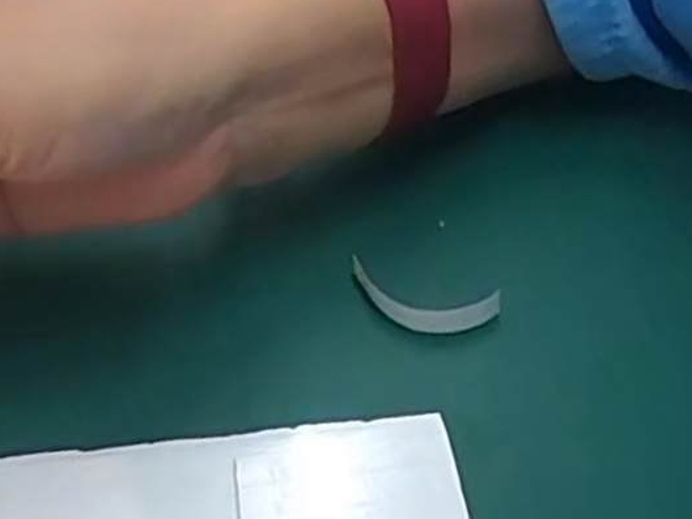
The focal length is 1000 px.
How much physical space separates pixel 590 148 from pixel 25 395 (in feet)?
0.573

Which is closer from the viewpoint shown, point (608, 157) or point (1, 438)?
point (1, 438)

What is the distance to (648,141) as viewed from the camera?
0.300m

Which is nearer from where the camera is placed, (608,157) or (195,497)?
(195,497)

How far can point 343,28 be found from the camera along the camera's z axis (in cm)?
23.6

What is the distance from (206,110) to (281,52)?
0.073 feet

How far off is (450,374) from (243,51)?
0.091 meters

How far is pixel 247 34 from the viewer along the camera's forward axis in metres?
0.222

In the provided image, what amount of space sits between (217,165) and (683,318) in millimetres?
121

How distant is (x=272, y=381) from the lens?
0.246 m

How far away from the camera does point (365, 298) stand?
26.2 cm

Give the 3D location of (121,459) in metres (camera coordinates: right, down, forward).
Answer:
(-0.051, 0.045, 0.229)

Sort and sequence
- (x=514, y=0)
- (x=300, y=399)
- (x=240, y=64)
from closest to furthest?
(x=240, y=64)
(x=300, y=399)
(x=514, y=0)

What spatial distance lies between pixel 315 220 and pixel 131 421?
0.078m

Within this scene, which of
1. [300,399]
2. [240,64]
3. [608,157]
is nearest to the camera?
[240,64]

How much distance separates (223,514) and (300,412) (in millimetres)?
32

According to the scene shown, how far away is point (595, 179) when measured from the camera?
0.293m

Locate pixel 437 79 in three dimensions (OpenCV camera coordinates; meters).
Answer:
(0.025, -0.048, 0.267)

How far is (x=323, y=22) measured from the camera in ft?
0.760

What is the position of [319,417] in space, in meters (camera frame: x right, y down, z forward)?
(-0.006, 0.038, 0.237)

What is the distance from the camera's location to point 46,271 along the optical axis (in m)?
0.265

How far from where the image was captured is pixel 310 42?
0.757 feet

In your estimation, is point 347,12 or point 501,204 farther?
point 501,204
